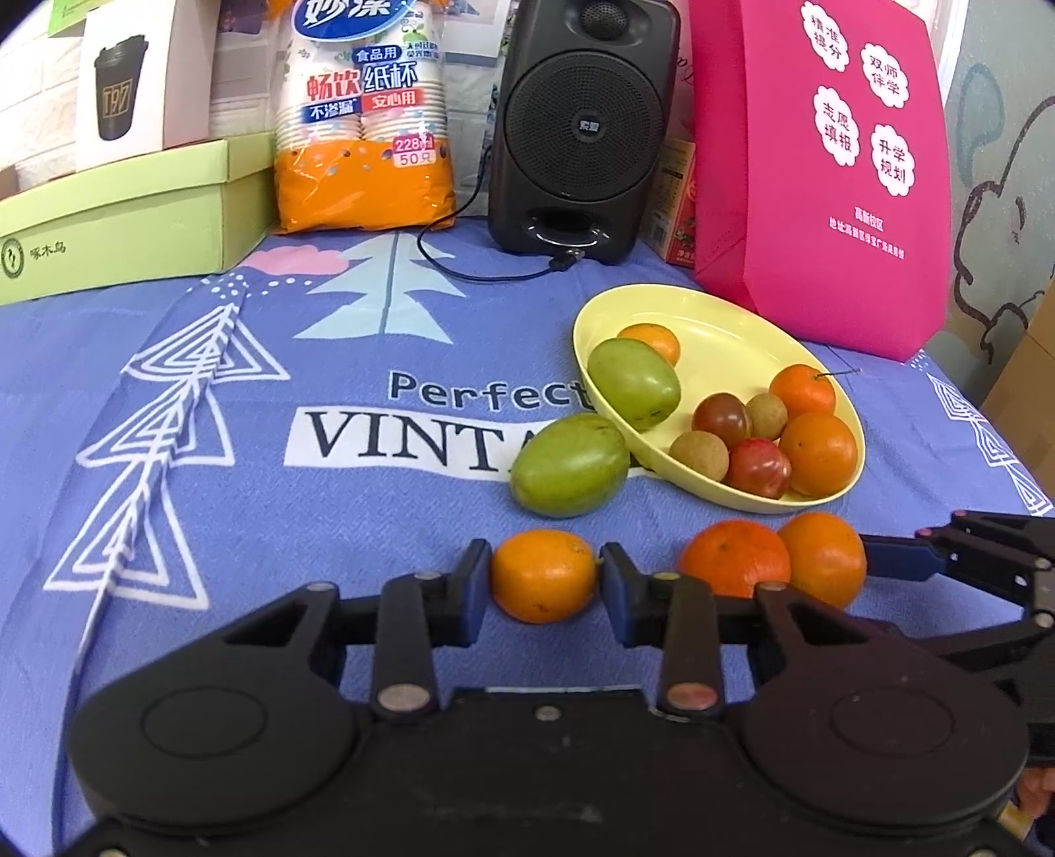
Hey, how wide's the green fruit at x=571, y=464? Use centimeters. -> About 4.7 centimeters, judging by the image.
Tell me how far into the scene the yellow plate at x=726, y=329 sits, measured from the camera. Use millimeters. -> 330 millimeters or so.
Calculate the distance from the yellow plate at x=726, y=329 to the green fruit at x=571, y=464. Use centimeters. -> The distance is about 21.1 centimeters.
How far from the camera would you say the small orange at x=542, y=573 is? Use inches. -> About 5.5 inches from the camera.
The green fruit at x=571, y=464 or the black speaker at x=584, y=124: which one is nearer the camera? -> The green fruit is nearer.
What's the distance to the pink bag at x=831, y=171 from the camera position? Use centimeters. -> The depth is 30.2 centimeters.
